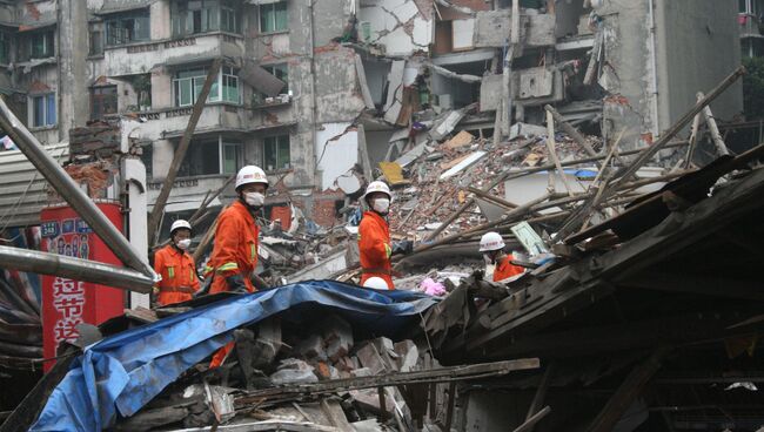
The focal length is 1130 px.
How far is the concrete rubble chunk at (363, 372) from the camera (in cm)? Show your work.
Endpoints: (350, 374), (371, 370)
Actual size ≈ 15.8 cm
Size in the image = √((371 − 350)² + (374 − 370)²) = 21 px
Depth = focal length × actual size / size in the image = 1130 × 15.8 / 21 = 850.2 cm
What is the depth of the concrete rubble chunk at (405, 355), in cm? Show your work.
Endpoints: (407, 339), (407, 371)
Actual size ≈ 26.1 cm
Size in the image = 371 − 339 = 32 px
Depth = focal length × actual size / size in the image = 1130 × 26.1 / 32 = 921.7 cm
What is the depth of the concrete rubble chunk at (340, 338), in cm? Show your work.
Endpoints: (331, 314), (337, 360)
Actual size ≈ 35.4 cm
Size in the image = √((337 − 331)² + (360 − 314)²) = 46 px
Depth = focal length × actual size / size in the image = 1130 × 35.4 / 46 = 869.6 cm
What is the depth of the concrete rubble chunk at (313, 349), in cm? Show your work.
Endpoints: (297, 351), (325, 351)
Actual size ≈ 20.8 cm
Size in the image = 325 − 297 = 28 px
Depth = focal length × actual size / size in the image = 1130 × 20.8 / 28 = 839.4 cm
